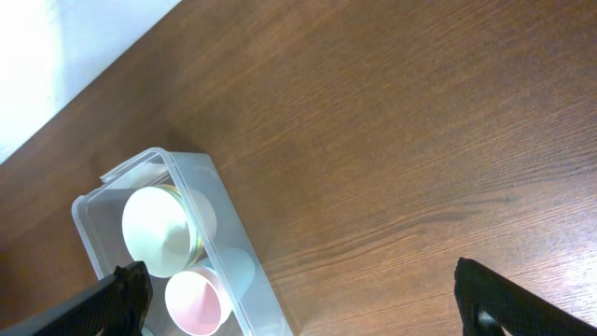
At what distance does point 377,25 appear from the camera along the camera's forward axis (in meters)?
0.341

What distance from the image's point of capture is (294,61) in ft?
1.245

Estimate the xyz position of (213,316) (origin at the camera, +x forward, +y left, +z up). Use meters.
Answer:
(0.338, 0.093, -0.169)

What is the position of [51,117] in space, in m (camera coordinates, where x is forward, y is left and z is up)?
(0.554, 0.452, 0.092)

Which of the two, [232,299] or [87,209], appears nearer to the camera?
[232,299]

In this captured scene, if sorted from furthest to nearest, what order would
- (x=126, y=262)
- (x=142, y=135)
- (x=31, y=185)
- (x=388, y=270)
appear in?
(x=31, y=185), (x=142, y=135), (x=126, y=262), (x=388, y=270)

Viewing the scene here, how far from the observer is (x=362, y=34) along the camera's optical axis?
0.348m

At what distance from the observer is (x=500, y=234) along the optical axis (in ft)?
1.037

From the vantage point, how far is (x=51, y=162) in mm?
567

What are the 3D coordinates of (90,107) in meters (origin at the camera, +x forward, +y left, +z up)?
(0.516, 0.352, 0.102)

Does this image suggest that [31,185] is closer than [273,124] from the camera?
No

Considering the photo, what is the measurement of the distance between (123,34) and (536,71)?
0.524m

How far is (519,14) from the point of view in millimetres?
294

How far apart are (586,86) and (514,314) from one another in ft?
1.069

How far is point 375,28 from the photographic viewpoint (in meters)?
0.342

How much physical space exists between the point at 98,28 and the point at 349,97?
0.356 m

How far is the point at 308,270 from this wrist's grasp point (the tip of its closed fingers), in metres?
0.319

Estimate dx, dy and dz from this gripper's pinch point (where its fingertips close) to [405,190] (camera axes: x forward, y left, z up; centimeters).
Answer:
(25.1, -12.6, 0.7)

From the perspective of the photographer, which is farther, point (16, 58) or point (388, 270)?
point (16, 58)

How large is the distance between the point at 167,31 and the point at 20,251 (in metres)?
0.573

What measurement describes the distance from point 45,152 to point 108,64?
23.6 cm

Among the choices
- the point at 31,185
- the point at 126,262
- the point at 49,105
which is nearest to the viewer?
the point at 126,262

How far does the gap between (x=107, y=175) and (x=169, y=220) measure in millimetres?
95

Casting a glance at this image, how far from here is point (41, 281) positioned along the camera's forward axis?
612 millimetres

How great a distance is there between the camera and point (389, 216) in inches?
13.97

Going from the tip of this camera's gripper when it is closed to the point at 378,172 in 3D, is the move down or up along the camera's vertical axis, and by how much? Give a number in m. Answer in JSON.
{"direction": "up", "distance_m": 0.029}

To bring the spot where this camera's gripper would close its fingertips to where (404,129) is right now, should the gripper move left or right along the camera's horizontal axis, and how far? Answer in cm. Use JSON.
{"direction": "right", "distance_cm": 12.3}
